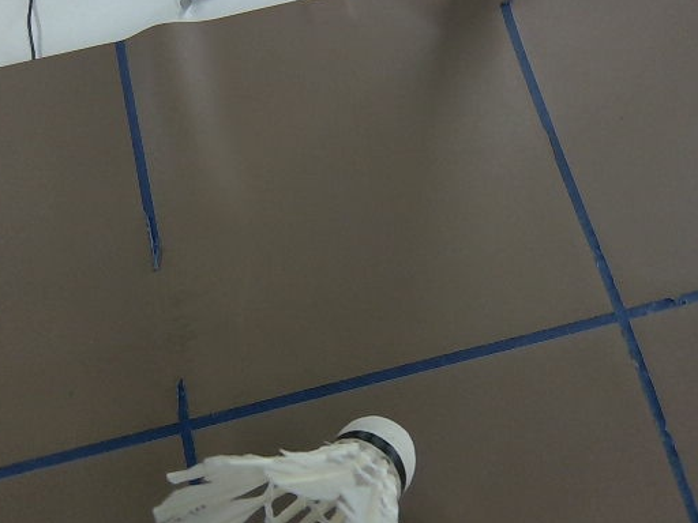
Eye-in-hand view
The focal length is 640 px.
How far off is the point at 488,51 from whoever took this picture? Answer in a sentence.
Seen from the camera, the point at 488,51 lies at a depth of 63.7 centimeters.

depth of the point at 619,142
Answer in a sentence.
The point at 619,142 lies at roughly 60.8 centimeters from the camera.

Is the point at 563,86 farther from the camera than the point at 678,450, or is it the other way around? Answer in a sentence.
Out of the point at 563,86 and the point at 678,450, the one further from the camera is the point at 563,86.

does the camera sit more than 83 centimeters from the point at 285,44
No.

